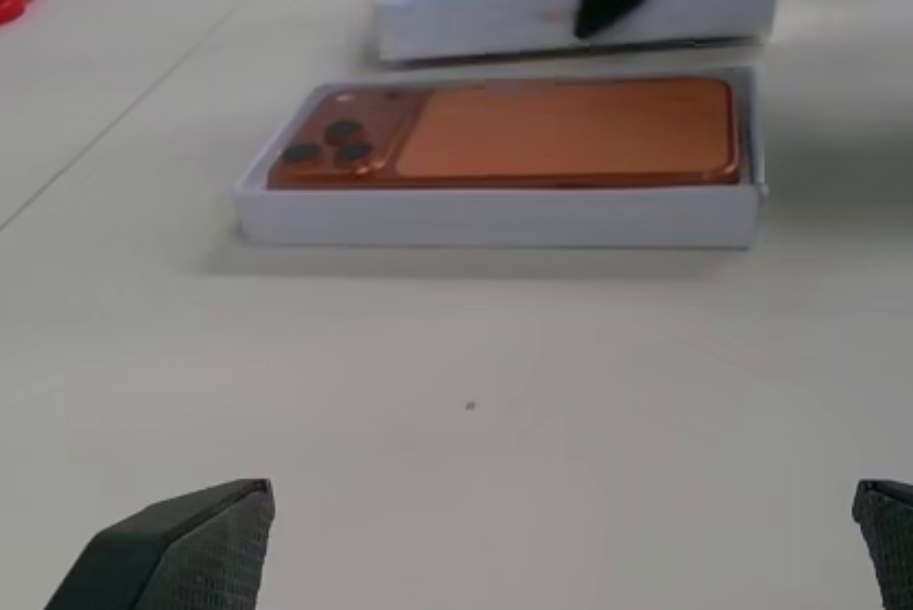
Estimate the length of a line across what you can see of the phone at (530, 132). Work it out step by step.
Actual span ≈ 15.7 cm
Edge pixels: (293, 134), (736, 131)
Span in the image = sqrt((736 - 293)^2 + (134 - 131)^2) = 443 px
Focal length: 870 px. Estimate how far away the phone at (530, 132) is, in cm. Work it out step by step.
Distance from the camera = focal length * actual span / span in the image = 870 * 15.7 / 443 = 30.8 cm
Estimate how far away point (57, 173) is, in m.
0.366
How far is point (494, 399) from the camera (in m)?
0.229
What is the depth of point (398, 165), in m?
0.291
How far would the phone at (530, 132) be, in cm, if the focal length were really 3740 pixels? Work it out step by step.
Distance from the camera = focal length * actual span / span in the image = 3740 * 15.7 / 443 = 132.5 cm
